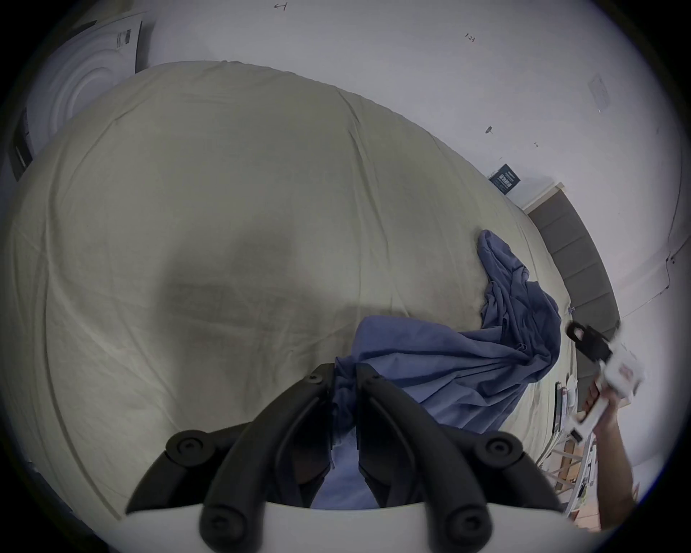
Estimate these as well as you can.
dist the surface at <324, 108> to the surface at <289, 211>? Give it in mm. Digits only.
327

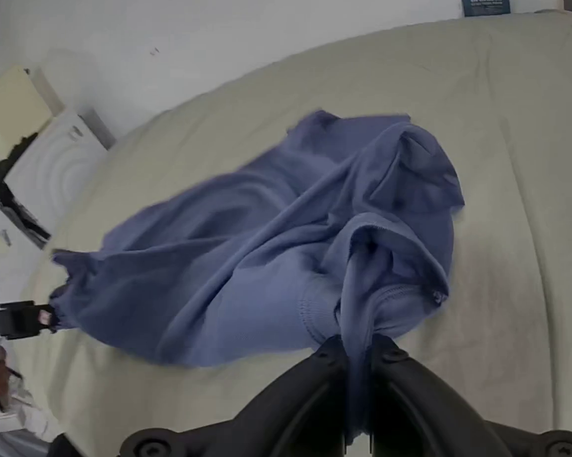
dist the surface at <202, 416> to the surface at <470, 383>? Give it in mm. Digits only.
231

